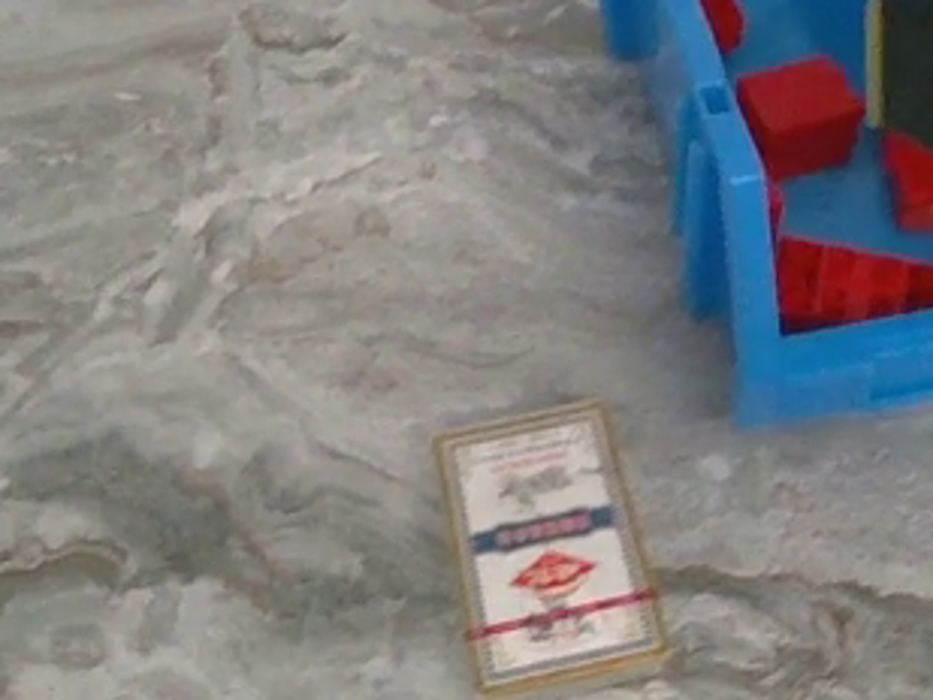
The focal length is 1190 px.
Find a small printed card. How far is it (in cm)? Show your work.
Location: (548, 544)
Endpoints: (528, 415), (576, 682)
Apparent size = √((576 - 528)² + (682 - 415)²) = 271 px
Physical size ≈ 8.8 cm
Depth = focal length × physical size / apparent size = 1190 × 8.8 / 271 = 38.6 cm
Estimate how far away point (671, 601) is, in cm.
37.7
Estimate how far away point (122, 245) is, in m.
0.475
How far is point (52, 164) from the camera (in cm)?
50.3
